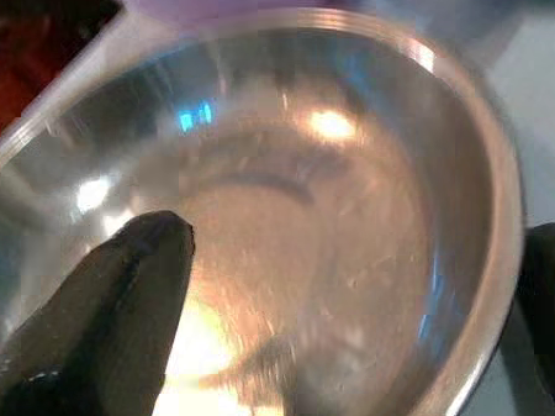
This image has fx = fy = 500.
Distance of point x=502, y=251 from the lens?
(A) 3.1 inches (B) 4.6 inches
A
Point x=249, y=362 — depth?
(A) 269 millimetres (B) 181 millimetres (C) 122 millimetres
C
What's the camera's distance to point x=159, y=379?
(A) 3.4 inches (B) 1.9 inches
A
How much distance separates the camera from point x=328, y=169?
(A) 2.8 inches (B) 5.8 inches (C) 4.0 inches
B
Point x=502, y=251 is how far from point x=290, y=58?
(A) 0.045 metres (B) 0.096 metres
B
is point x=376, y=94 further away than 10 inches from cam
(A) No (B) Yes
A
